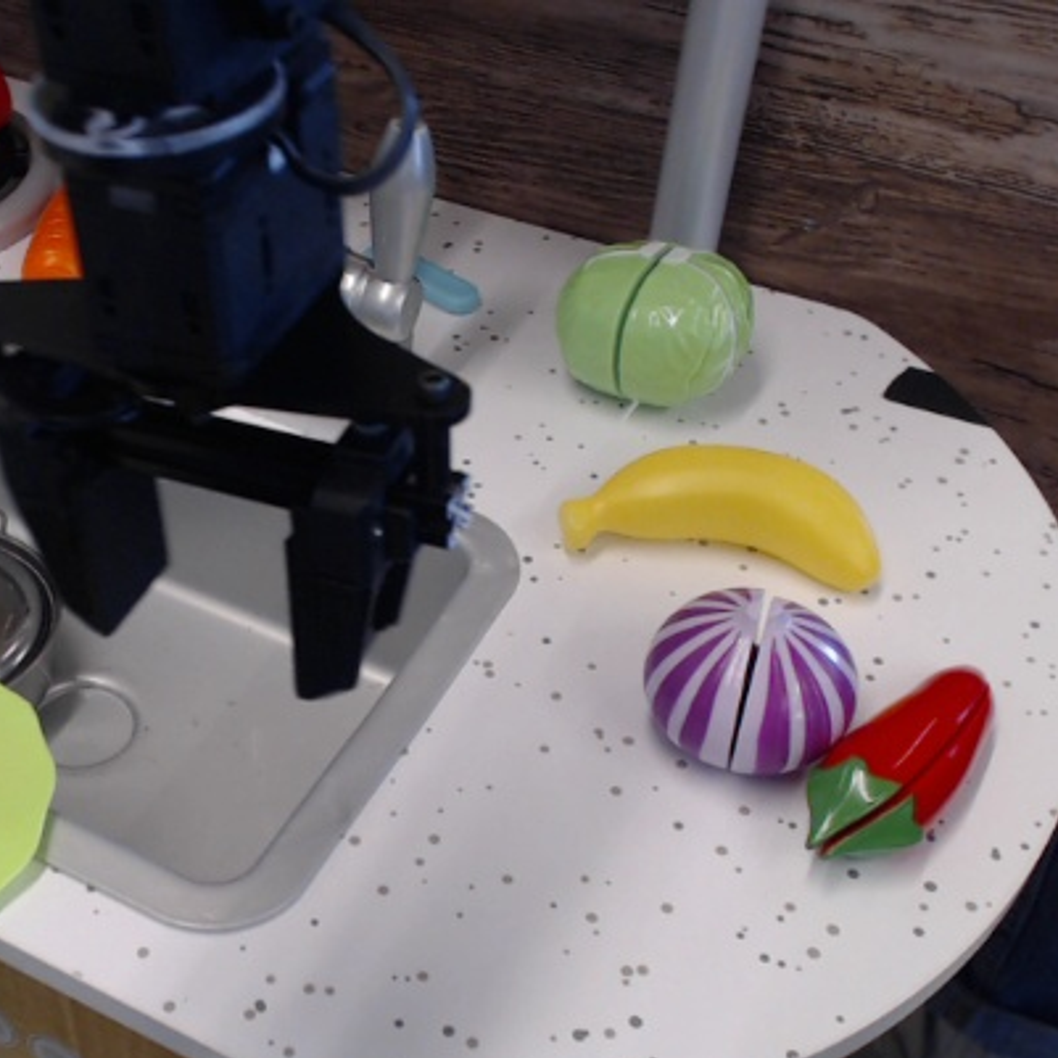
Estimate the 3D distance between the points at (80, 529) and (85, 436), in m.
0.019
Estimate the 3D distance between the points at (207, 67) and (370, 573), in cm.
8.8
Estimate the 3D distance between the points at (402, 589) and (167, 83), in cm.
10.8
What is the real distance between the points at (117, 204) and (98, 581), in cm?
8.8
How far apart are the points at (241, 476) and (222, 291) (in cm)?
4.0
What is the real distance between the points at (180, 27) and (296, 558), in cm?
9.0
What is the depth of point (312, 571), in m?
0.278
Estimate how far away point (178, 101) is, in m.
0.234
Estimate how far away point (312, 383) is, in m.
0.263
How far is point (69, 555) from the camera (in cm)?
30.9
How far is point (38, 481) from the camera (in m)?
0.298
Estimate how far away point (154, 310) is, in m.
0.262
